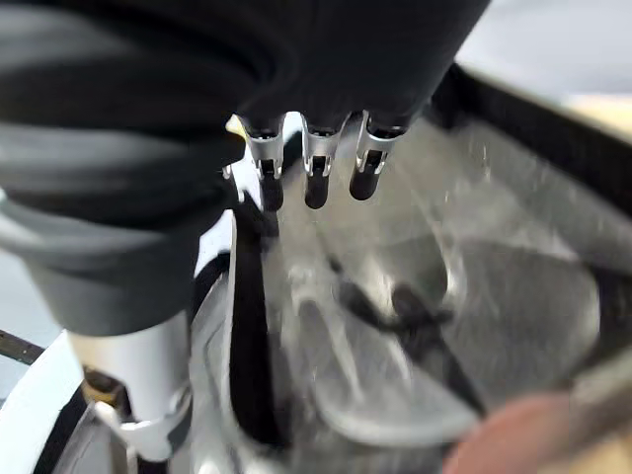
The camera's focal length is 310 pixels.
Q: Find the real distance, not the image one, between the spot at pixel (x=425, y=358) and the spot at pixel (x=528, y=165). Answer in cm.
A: 12.0 cm
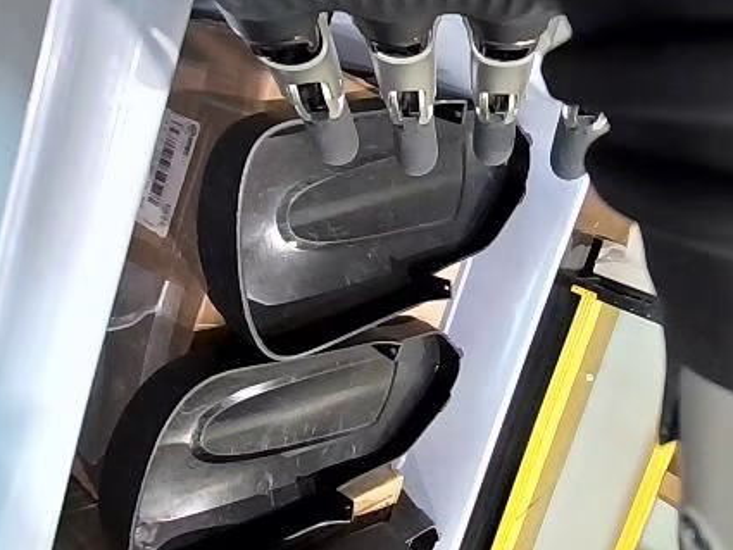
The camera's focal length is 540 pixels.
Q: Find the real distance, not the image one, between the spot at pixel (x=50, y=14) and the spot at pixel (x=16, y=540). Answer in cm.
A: 16.3 cm
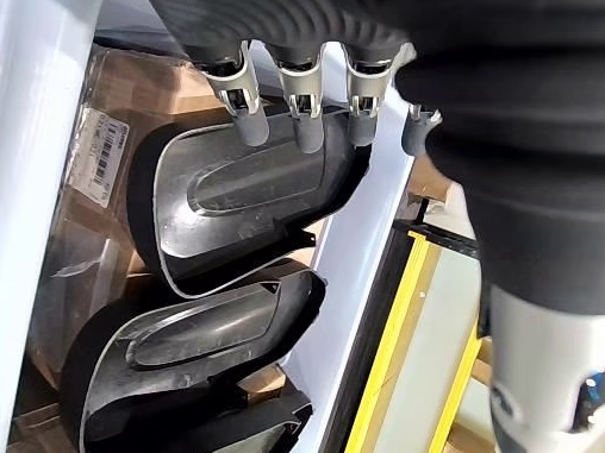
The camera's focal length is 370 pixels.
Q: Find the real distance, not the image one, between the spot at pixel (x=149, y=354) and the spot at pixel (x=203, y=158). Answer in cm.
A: 19.3 cm
